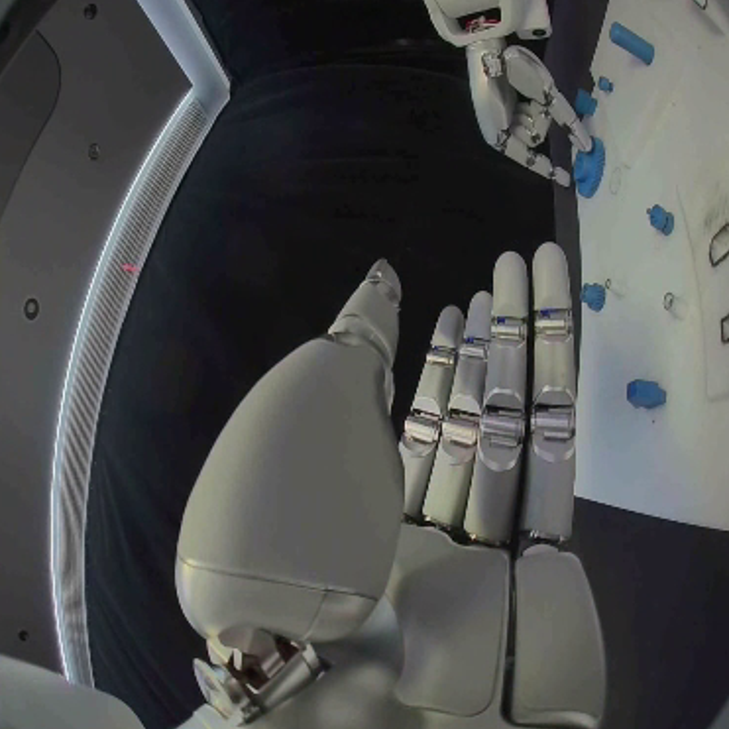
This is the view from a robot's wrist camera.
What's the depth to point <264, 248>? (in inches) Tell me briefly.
Around 33.6 in.
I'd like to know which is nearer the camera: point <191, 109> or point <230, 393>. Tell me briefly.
point <230, 393>
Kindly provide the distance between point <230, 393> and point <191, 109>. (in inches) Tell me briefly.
Around 54.7 in.
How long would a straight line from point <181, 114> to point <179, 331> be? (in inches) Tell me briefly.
Roughly 41.8 in.
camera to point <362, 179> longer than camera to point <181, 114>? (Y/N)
N
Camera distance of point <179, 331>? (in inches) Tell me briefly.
I'd say 35.0 in.
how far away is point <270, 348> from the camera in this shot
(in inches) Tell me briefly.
I'd say 30.5 in.
